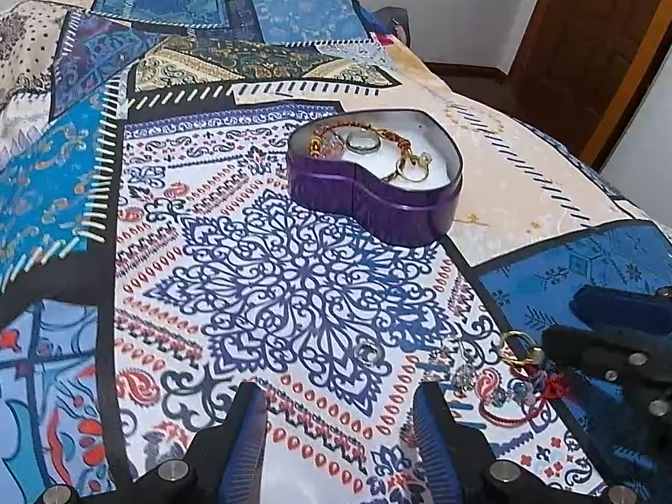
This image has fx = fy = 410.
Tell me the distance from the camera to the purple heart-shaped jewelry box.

That's 7.8 inches.

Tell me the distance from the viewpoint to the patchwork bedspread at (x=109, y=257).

6.4 inches from the camera.

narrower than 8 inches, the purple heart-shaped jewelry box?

Yep

